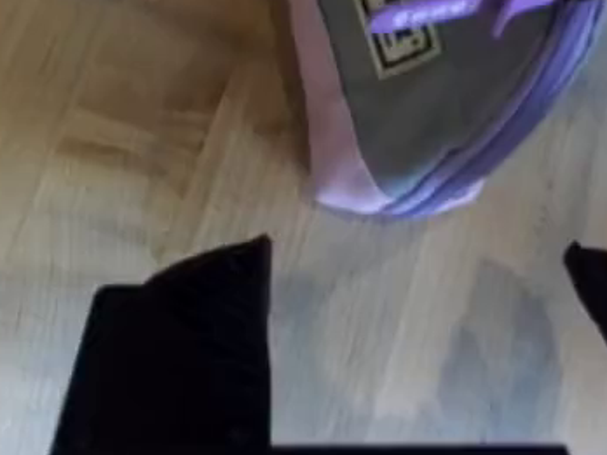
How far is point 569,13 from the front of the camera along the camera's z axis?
16.8cm

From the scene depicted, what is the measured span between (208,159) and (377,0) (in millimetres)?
80

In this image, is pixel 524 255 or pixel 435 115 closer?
pixel 435 115

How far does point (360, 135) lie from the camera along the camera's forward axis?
0.672ft

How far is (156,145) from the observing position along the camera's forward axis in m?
0.23

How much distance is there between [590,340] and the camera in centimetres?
26.6

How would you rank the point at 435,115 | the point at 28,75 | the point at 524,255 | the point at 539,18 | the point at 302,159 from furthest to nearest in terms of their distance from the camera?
the point at 524,255 > the point at 302,159 > the point at 28,75 > the point at 435,115 > the point at 539,18

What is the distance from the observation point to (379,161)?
0.20 m

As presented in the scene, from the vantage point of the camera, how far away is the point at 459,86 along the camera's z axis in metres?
0.19

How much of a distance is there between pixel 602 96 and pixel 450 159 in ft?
0.43

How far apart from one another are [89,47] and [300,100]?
3.12 inches

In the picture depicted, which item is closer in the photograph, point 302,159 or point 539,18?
point 539,18

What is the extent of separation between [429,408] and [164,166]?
0.436 feet

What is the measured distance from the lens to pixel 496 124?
0.19 meters

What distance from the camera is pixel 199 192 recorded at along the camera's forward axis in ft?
0.75

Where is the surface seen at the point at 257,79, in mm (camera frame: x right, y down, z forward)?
(-18, -56, 240)

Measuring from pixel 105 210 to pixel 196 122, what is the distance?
0.05m

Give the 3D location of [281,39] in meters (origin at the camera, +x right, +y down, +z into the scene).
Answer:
(-0.009, -0.073, 0.245)

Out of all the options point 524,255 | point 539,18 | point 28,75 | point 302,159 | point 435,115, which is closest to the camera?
point 539,18

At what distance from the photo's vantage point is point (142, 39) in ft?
0.75

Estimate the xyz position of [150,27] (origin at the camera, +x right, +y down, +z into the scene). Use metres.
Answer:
(-0.056, -0.074, 0.231)

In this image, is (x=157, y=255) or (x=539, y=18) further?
(x=157, y=255)
